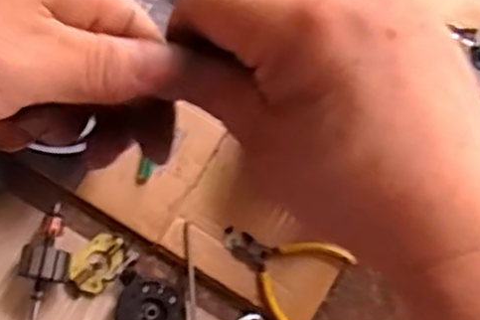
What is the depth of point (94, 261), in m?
0.739
